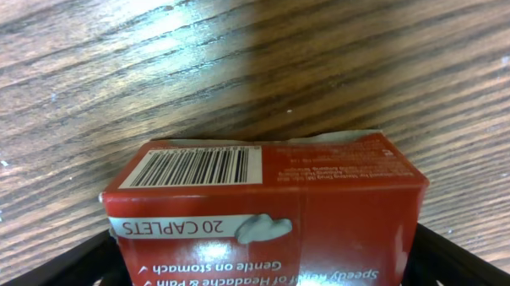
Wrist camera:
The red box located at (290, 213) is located 4.0 centimetres from the end effector's fingertips.
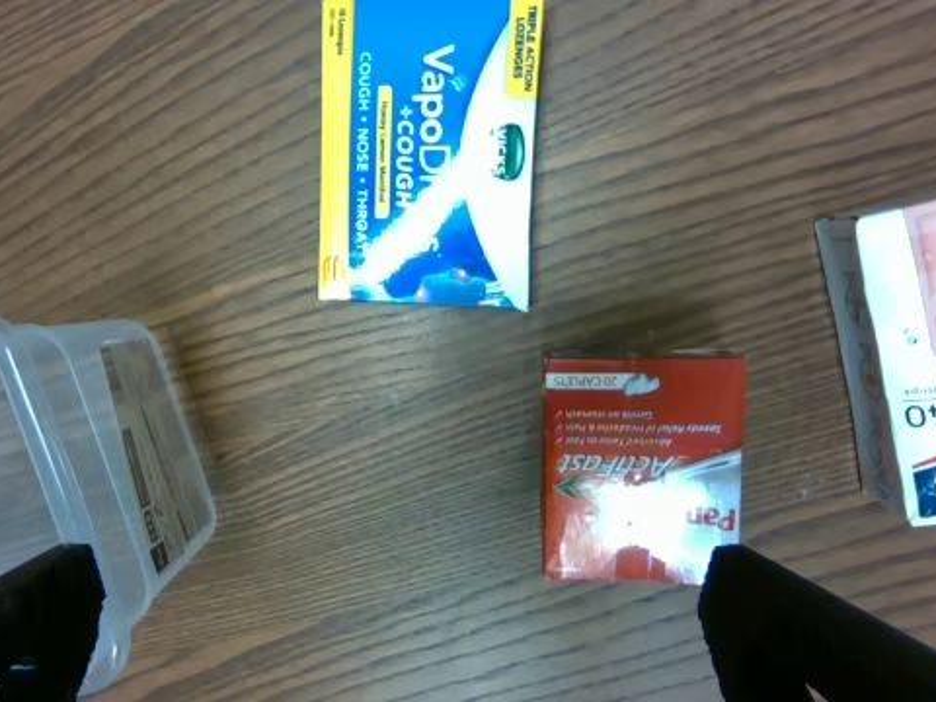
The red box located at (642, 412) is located 16.2 centimetres from the end effector's fingertips.
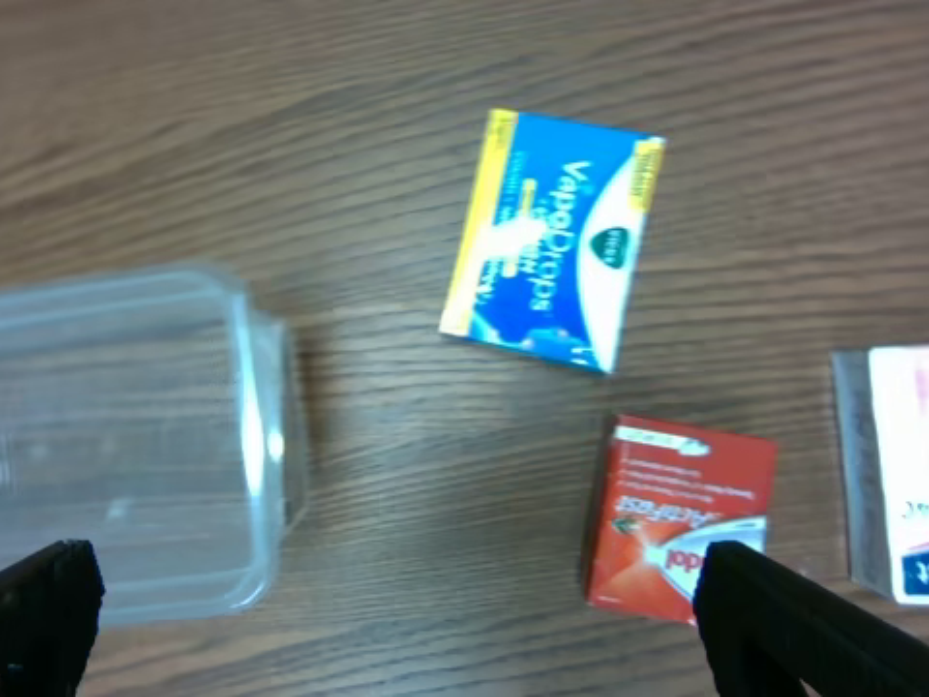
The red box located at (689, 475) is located 22.7 centimetres from the end effector's fingertips.
